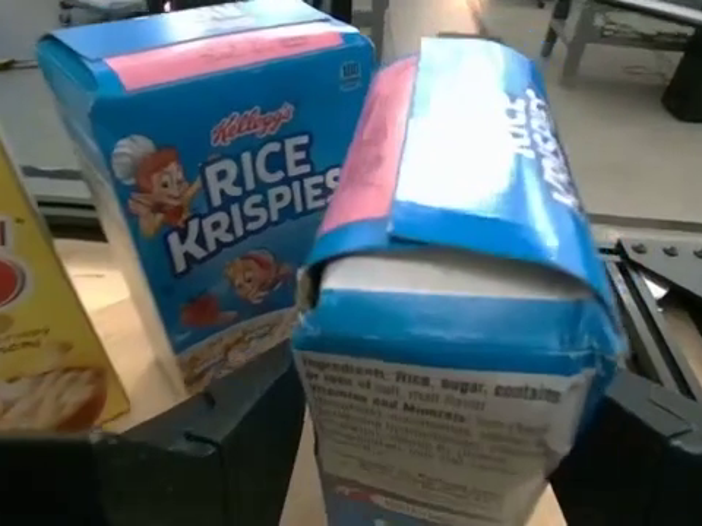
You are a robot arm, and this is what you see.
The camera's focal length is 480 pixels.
- The blue box located at column 455, row 292: nearer than 9.9 cm to the end effector's fingertips?
- Yes.
